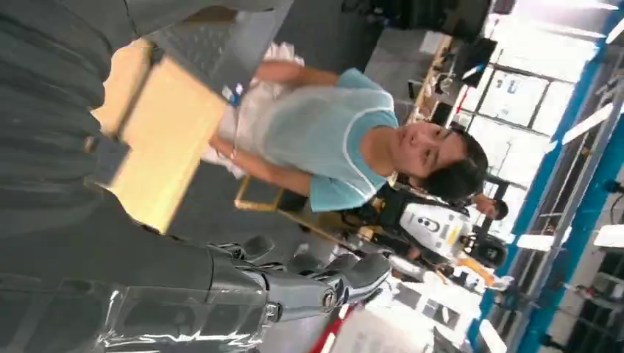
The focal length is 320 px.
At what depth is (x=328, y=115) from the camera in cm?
89.5

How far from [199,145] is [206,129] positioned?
3.2 centimetres

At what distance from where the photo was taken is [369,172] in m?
0.88

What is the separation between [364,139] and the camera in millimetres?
871

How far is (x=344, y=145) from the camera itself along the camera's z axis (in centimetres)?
86.8

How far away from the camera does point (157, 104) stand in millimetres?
482

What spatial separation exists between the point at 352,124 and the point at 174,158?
1.581 feet

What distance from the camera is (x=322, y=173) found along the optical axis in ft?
2.99

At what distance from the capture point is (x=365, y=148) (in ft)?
2.86

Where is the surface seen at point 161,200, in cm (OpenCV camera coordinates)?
(-26.6, 3.8, 56.0)

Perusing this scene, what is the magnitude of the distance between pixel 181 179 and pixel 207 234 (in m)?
1.47

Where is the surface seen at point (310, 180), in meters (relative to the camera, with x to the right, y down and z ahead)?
(-0.007, 0.005, 0.927)

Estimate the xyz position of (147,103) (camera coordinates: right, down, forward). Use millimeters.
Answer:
(-243, -112, 467)

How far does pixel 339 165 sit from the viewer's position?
0.88 m

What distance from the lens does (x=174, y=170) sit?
1.841 feet

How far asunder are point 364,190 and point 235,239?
156.4cm
